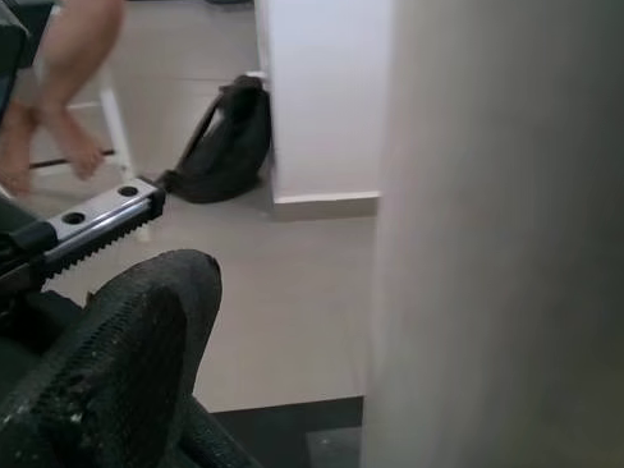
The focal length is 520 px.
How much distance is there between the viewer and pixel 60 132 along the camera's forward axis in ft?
3.362

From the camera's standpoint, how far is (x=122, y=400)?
0.212 feet

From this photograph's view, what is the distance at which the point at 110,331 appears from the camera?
67 mm

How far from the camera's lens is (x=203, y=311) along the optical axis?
86 mm

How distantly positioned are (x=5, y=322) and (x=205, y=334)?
0.237ft

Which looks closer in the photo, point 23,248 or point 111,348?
point 111,348

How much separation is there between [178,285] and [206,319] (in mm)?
10

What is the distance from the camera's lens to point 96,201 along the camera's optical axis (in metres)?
0.150

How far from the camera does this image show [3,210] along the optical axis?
13.7 cm

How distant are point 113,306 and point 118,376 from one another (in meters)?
0.013

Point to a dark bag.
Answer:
[223, 145]

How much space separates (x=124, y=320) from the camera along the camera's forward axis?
0.070 meters

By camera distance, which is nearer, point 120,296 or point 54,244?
point 120,296

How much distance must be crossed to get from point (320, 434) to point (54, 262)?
120 millimetres

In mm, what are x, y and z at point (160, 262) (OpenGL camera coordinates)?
(-25, -5, -88)

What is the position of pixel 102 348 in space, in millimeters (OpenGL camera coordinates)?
(-26, -14, -65)

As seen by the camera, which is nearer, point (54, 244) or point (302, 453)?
point (54, 244)

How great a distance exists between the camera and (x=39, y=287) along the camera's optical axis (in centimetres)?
13.7
